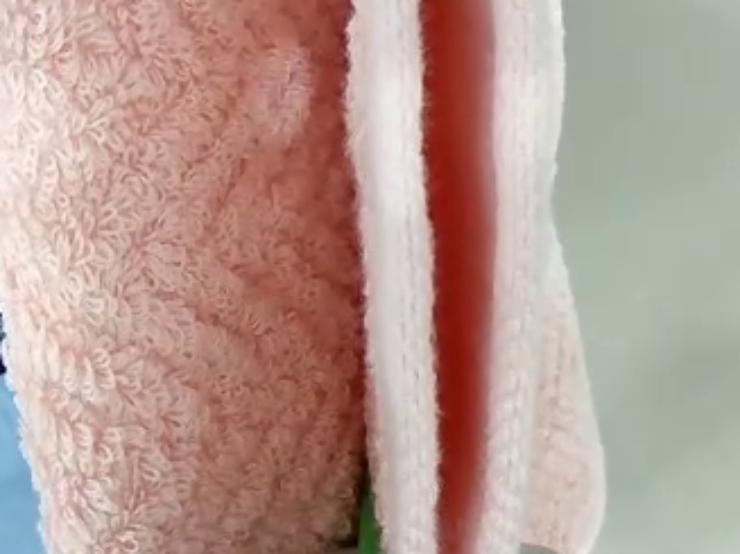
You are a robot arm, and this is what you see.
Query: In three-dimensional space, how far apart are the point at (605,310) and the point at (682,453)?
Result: 108 mm
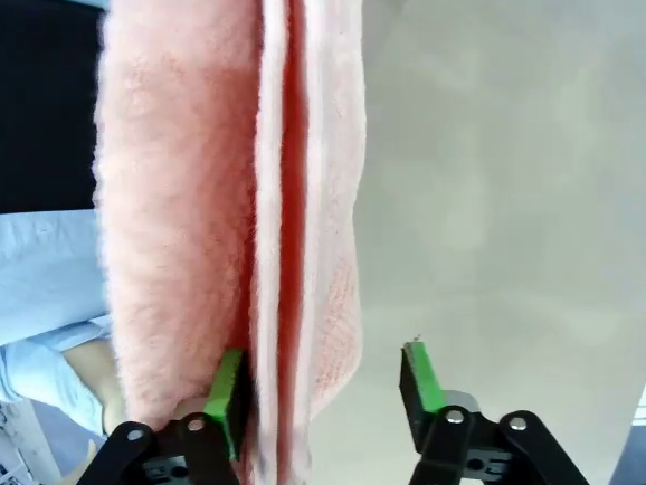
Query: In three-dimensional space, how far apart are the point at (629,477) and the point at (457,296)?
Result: 1802 mm
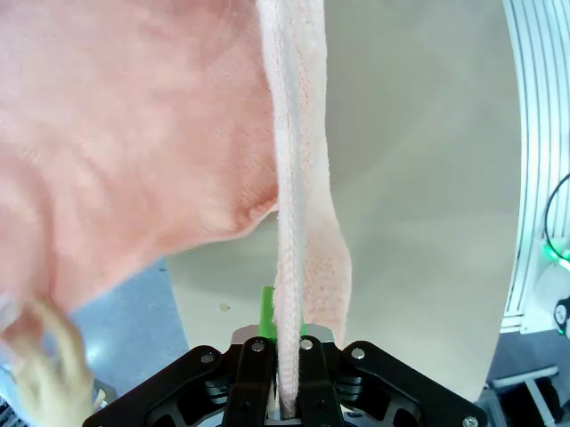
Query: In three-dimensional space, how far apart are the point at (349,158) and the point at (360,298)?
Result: 220 mm
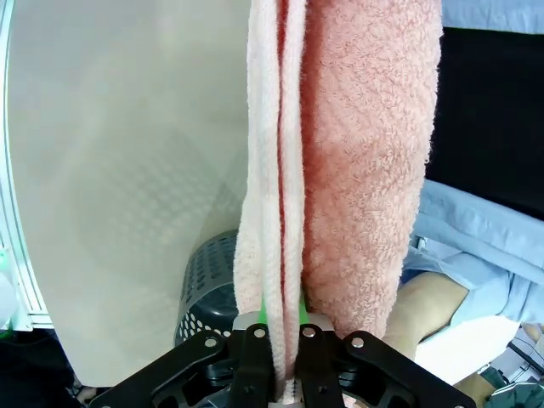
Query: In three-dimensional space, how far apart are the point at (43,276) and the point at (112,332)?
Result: 174 mm
